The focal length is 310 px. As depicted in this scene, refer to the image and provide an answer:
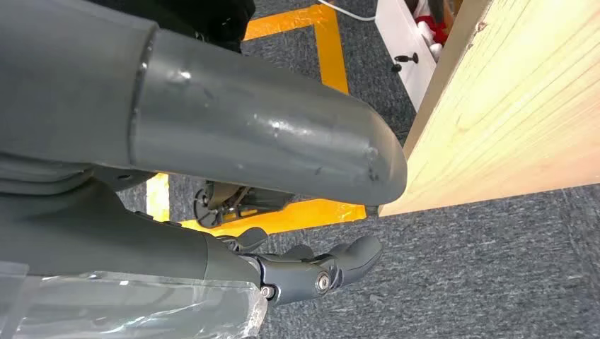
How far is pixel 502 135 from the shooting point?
226 mm

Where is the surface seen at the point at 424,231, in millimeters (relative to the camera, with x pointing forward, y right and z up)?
(649, 267, -124)

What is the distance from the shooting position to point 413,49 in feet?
2.06

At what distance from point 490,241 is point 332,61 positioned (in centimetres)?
55.6

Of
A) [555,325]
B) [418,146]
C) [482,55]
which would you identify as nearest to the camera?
[482,55]

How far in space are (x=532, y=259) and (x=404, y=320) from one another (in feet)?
0.93

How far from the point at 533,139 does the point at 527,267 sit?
1.588 feet

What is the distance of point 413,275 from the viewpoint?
631mm

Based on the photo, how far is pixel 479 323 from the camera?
0.59m

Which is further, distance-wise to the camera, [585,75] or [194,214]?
[194,214]

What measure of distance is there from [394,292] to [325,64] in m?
0.57

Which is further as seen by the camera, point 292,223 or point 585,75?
point 292,223

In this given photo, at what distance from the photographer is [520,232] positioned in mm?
615

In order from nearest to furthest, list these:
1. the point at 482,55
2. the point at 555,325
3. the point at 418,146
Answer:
1. the point at 482,55
2. the point at 418,146
3. the point at 555,325

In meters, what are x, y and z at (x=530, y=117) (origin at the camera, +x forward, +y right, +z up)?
(0.198, 0.152, 0.037)

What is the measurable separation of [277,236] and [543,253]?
54.7 cm

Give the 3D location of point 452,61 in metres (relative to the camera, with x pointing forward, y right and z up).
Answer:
(0.130, 0.066, 0.048)

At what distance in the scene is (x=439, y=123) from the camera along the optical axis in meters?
0.19

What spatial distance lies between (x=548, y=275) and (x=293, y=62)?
2.433 ft

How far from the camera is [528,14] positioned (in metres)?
0.10

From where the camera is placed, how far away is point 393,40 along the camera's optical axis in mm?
718

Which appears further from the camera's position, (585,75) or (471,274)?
(471,274)

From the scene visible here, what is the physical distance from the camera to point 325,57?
2.621 ft
